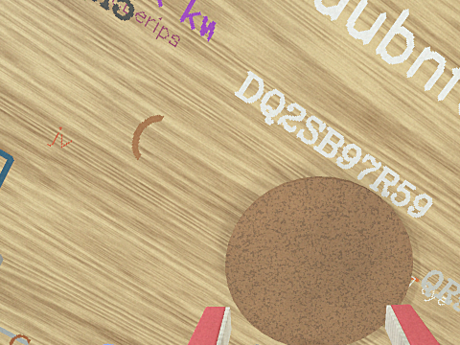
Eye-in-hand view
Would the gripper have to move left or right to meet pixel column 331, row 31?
right
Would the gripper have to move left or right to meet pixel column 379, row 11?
right
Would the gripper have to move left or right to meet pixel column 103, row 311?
left
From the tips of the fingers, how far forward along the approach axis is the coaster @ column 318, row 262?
about 31mm
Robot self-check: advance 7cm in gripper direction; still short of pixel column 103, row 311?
no
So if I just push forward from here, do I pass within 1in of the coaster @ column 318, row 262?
yes
